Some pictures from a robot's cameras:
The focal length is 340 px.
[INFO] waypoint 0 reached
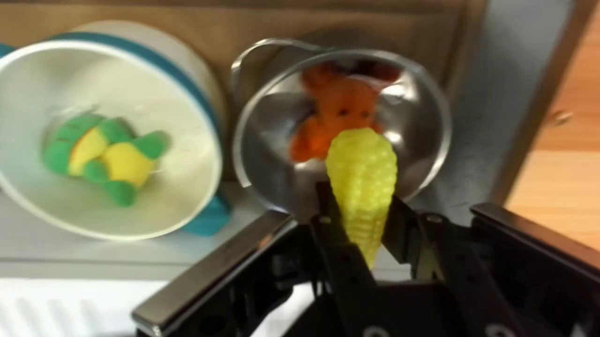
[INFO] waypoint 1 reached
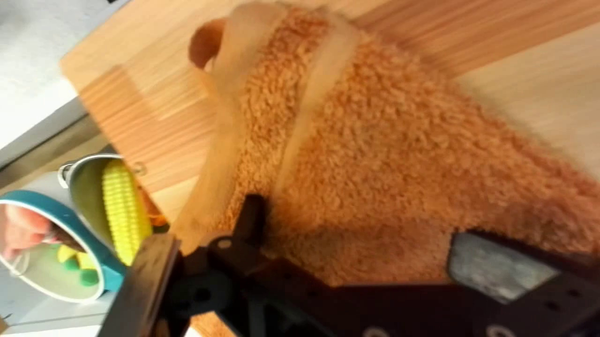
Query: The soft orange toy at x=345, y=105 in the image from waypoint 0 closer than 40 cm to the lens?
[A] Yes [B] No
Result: [A] Yes
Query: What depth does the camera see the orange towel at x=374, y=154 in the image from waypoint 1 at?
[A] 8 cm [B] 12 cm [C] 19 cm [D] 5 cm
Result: [B] 12 cm
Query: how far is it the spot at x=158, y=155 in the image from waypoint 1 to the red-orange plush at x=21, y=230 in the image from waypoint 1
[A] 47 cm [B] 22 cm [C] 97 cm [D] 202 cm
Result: [B] 22 cm
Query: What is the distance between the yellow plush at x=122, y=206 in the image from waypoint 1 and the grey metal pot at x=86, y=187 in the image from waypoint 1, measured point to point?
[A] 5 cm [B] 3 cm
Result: [B] 3 cm
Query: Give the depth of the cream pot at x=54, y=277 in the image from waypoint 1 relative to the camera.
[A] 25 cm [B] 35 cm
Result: [B] 35 cm
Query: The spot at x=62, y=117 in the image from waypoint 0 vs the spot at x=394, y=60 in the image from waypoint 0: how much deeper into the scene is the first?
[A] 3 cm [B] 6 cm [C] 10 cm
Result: [B] 6 cm
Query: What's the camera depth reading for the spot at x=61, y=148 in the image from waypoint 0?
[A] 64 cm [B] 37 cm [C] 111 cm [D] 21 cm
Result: [D] 21 cm
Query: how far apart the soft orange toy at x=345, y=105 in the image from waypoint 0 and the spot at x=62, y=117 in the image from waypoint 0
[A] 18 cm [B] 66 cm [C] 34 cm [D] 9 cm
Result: [A] 18 cm
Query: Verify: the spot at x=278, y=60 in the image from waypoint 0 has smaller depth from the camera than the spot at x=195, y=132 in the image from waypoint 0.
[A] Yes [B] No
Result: [A] Yes
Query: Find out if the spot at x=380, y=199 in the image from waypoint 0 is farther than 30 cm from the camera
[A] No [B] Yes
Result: [A] No
